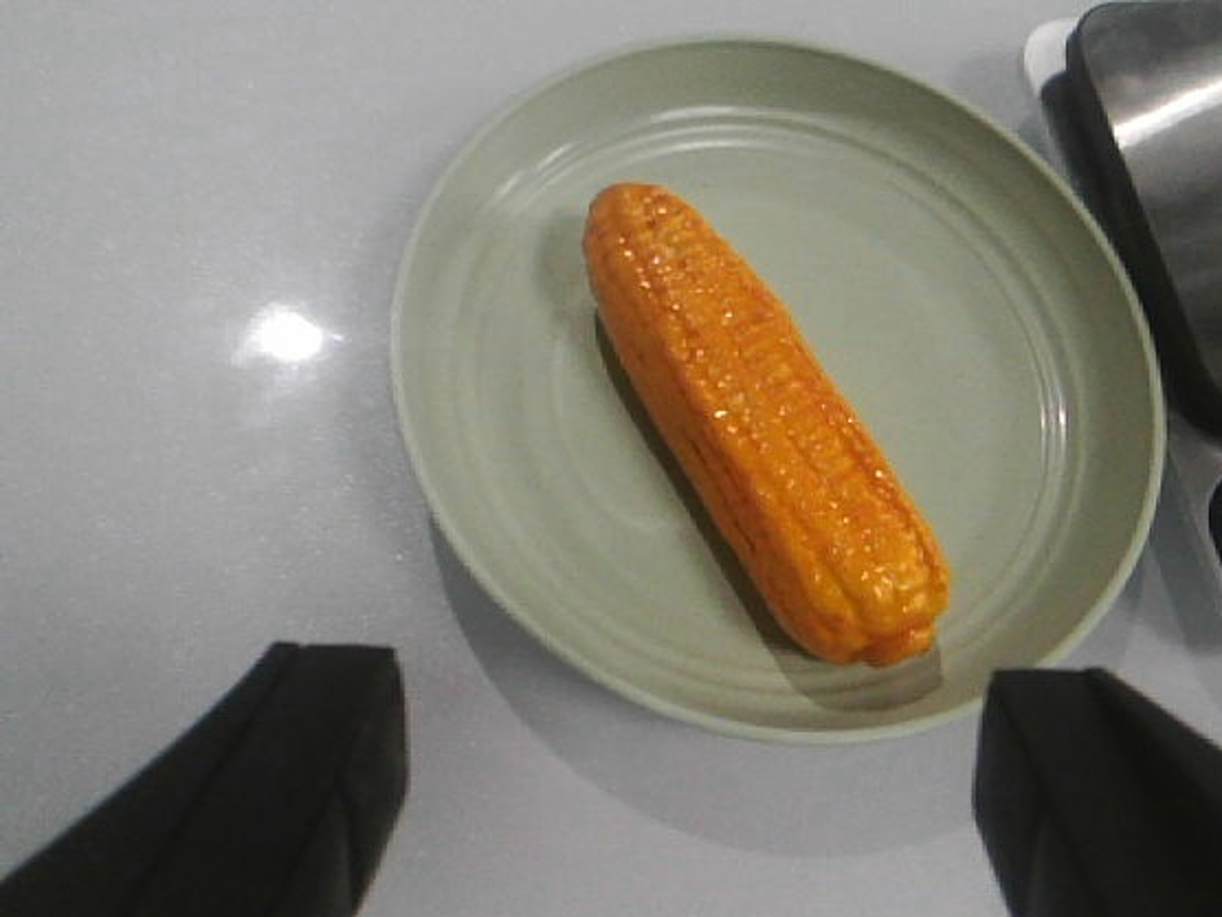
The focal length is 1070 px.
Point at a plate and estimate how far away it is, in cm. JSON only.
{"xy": [950, 280], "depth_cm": 31.3}
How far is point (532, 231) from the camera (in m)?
0.290
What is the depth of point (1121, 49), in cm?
31.8
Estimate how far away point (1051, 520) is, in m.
0.283
